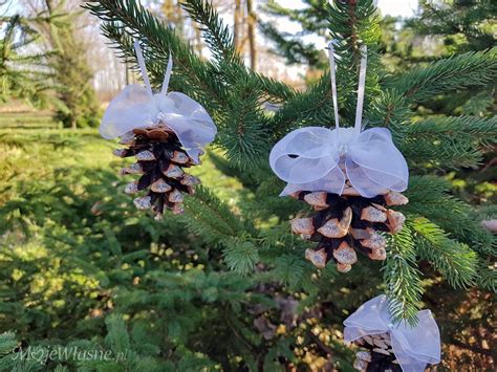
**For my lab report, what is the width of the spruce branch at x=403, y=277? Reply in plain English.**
2.4 cm wide.

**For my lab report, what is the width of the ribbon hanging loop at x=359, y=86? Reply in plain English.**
2.0 cm wide.

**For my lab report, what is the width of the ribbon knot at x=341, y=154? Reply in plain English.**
7.8 cm wide.

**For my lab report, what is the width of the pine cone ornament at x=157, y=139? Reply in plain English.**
7.2 cm wide.

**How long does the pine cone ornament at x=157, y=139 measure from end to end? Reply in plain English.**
close to 12.0 cm

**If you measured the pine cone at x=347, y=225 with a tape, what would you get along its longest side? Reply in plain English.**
I make the pine cone at x=347, y=225 about 6.6 cm.

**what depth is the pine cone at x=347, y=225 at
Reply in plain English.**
Roughly 34.1 cm.

